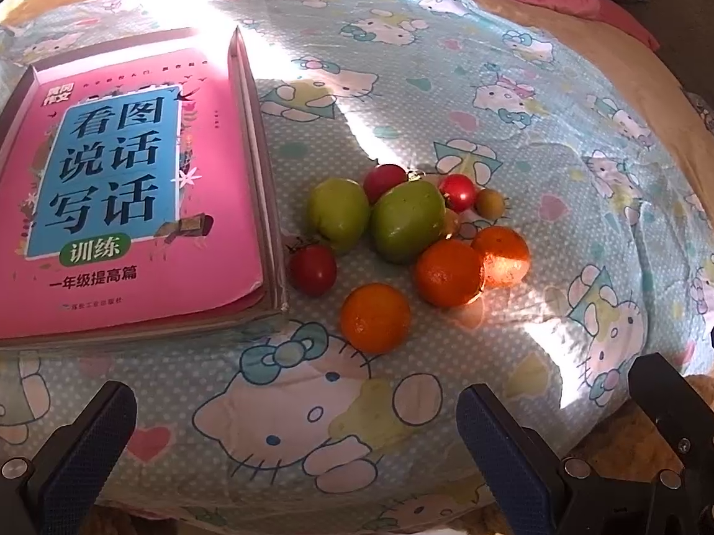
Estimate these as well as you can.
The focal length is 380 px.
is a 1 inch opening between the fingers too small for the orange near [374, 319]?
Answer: yes
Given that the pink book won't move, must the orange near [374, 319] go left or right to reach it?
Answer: left
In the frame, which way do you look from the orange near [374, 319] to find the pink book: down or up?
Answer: up
